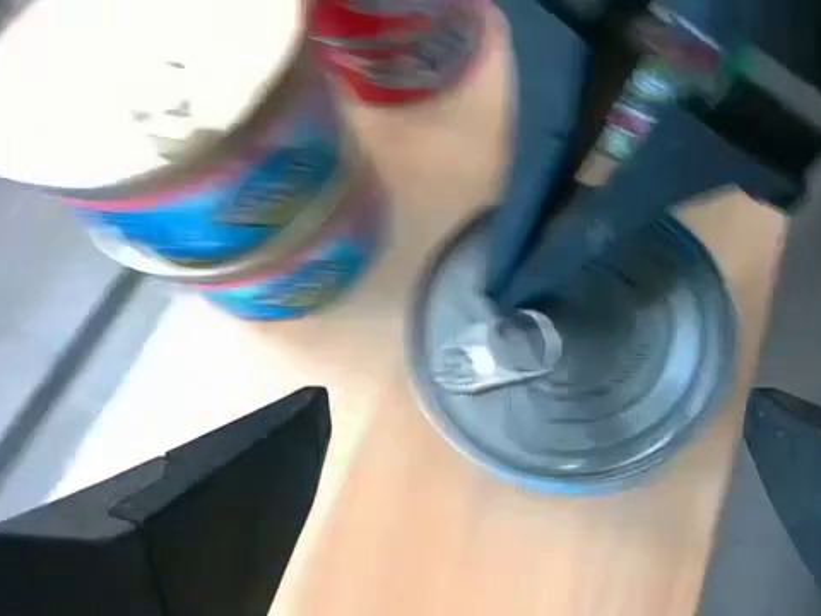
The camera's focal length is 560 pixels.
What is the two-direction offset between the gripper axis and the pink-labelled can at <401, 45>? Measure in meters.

left by 0.043 m / up by 0.079 m

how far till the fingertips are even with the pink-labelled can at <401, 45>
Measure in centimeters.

approx. 12.6 cm

